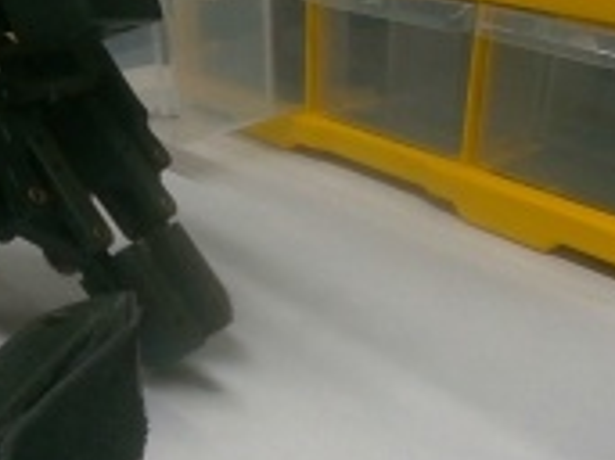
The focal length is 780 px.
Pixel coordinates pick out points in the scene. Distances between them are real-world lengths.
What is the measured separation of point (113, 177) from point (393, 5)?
0.630 feet

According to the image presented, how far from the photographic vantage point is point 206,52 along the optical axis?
43.0 centimetres

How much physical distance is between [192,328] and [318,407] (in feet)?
0.164

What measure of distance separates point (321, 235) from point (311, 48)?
0.135m

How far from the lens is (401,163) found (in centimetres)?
42.8

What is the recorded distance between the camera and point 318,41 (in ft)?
1.512

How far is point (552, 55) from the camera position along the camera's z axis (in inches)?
13.86

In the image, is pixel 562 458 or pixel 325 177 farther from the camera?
pixel 325 177

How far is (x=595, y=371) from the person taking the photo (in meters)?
0.278

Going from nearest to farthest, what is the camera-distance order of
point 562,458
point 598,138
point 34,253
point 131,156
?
point 562,458, point 131,156, point 598,138, point 34,253

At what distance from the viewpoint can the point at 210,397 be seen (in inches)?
10.53

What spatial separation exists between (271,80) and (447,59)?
11.2 cm

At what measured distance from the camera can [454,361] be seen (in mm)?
286

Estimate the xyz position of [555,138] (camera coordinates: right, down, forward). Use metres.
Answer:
(0.116, -0.043, 0.362)

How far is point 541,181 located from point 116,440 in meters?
0.319

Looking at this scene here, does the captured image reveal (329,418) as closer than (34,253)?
Yes

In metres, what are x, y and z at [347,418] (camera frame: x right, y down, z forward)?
(0.013, 0.063, 0.256)

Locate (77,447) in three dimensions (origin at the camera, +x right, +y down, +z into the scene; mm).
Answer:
(-23, 22, 78)

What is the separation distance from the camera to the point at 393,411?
0.847 feet

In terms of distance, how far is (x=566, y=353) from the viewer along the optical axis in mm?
288

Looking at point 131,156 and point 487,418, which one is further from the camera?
point 131,156

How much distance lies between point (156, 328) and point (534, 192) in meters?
0.200

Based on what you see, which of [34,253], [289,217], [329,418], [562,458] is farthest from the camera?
[289,217]
